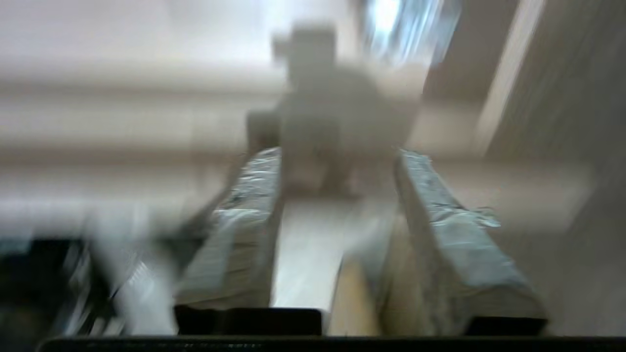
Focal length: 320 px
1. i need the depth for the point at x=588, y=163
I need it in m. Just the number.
0.284
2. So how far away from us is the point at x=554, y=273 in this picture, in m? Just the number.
0.326
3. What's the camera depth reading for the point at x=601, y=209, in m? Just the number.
0.277
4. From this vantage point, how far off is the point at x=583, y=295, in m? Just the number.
0.298
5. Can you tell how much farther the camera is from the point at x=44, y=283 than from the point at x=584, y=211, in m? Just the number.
0.191
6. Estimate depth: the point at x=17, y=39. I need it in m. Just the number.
0.283
